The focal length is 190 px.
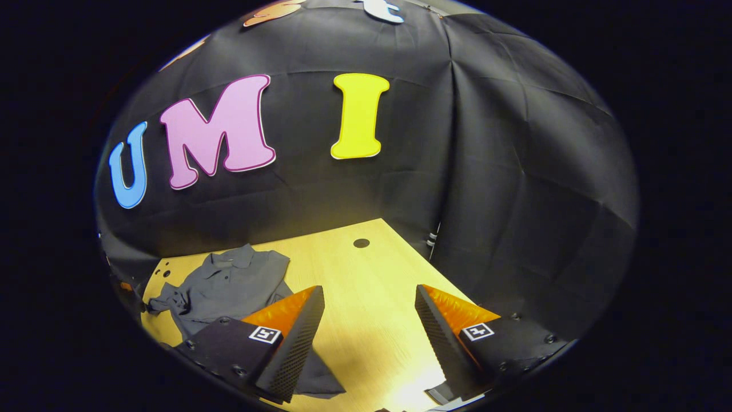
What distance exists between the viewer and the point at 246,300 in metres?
0.340

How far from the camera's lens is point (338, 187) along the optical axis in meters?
0.610

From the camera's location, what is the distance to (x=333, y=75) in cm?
37.5

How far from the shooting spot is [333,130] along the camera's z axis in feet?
1.576

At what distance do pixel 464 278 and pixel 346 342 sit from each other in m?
0.608

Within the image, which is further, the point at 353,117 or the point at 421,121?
the point at 421,121

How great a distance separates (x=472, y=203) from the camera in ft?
1.907

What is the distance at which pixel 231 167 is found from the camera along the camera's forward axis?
402 mm

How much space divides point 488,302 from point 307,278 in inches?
29.90

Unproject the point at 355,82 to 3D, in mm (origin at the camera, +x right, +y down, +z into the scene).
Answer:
(-34, -417, 406)

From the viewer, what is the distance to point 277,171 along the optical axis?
0.483 m

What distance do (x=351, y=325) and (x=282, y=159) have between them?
20.21 inches

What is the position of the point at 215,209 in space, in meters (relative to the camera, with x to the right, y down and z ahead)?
(-0.495, -0.006, 0.449)

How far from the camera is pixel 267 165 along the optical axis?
45.8 centimetres

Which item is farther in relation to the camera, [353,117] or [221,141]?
[353,117]

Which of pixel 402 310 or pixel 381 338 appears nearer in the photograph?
pixel 381 338

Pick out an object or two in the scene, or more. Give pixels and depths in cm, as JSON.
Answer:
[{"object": "shirt", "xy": [229, 286], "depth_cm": 39.6}]

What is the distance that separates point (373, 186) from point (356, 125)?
26.2cm
